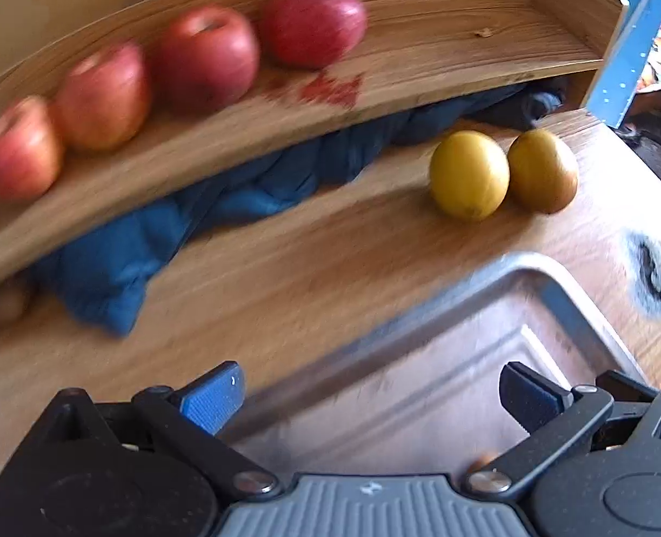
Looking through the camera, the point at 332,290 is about 9.4 in away.
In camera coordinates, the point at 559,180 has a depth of 9.1 in.
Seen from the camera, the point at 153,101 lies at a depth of 8.4 in.
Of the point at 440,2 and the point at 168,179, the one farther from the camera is the point at 440,2.
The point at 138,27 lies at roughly 8.1 in from the camera.
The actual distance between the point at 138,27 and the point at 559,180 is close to 11.6 in.
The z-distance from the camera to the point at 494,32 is 11.0 in.
